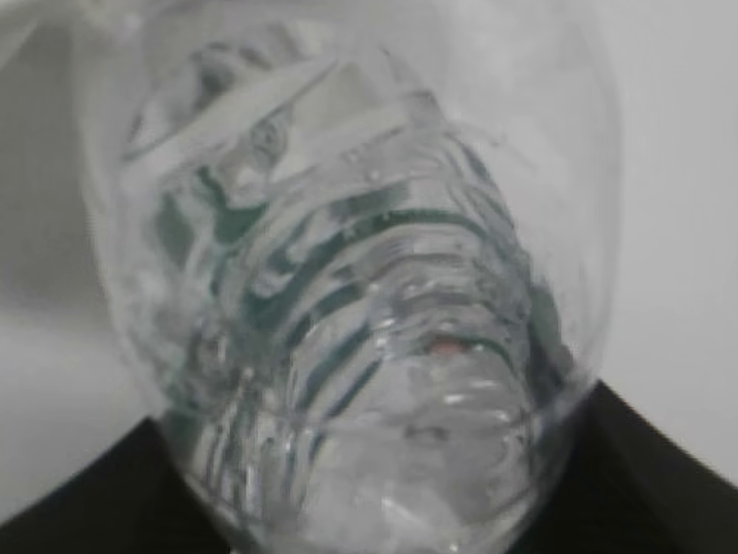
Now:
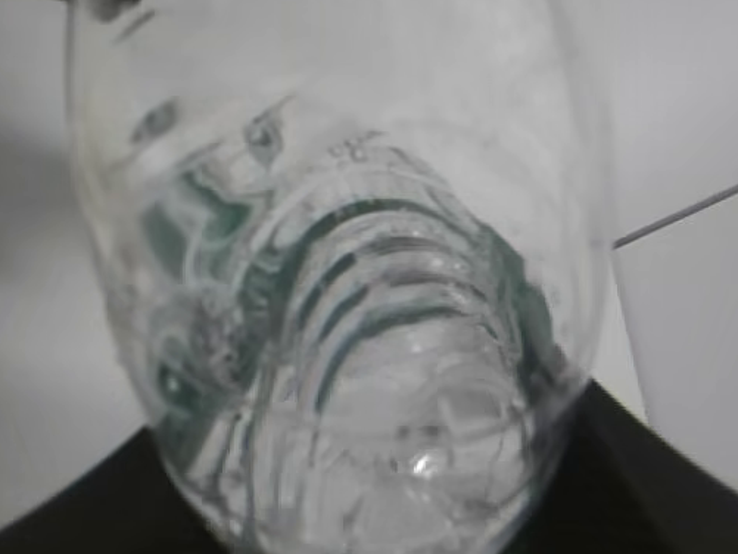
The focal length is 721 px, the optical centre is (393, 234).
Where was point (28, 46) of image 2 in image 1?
out of view
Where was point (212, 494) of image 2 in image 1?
on the gripper
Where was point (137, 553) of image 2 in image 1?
on the gripper
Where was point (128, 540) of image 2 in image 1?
on the gripper
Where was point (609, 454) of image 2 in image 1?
on the gripper
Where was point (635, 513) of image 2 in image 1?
on the gripper
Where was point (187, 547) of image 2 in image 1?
on the gripper
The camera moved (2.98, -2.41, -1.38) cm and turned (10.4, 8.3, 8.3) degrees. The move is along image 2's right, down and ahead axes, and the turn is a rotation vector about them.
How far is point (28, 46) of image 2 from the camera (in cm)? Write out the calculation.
Match in image 1: out of view, so can't triangulate
Estimated depth ~ 25.7 cm
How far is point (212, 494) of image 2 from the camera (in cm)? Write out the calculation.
Match in image 1: it moves with the camera, so can't triangulate
Estimated depth ~ 9.3 cm
